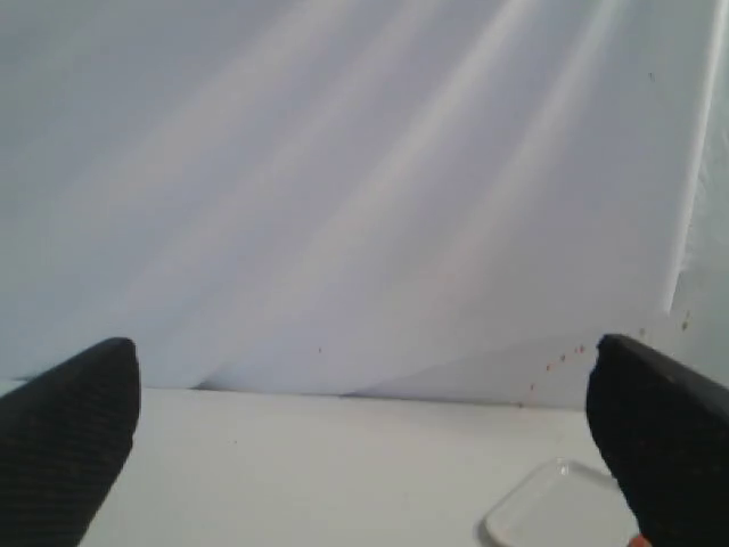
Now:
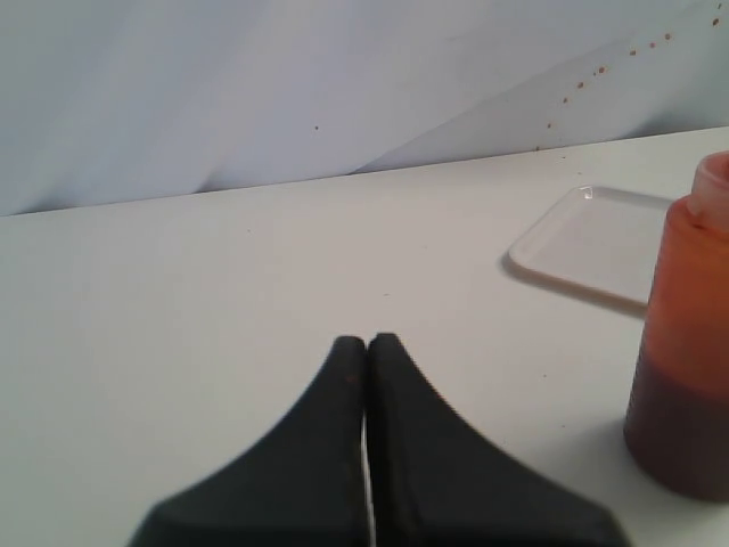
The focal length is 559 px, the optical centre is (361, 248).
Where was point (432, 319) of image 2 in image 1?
out of view
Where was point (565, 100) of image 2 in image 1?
[548, 368]
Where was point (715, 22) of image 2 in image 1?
[684, 326]
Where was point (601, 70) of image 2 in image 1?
[582, 349]
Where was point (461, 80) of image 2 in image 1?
[458, 332]
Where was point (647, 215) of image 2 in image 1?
[617, 505]
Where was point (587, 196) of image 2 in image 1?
[563, 470]
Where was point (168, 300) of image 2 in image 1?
[147, 509]
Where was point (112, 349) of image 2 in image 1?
out of view
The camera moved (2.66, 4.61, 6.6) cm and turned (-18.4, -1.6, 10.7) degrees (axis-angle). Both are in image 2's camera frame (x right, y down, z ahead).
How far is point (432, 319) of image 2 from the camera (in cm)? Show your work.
Same point in image 1: out of view, so can't triangulate
Depth by eye: about 45.0 cm
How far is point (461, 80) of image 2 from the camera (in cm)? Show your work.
Same point in image 1: (458, 332)
Lens distortion: small
Without the rotation = (458, 332) rotated by (18.4, 1.6, -10.7) degrees = (472, 130)
Parallax in y = 130 - 80 = 50 px
Pixels from centre = 130 - 248 = -118 px
Depth = (focal length * move down - pixels from centre * move ahead) / parallax = (559 * 4.61 - (-118) * 6.6) / 50 = (2576.99 - (-778.8)) / 50 = 3355.79 / 50 = 67.1 cm
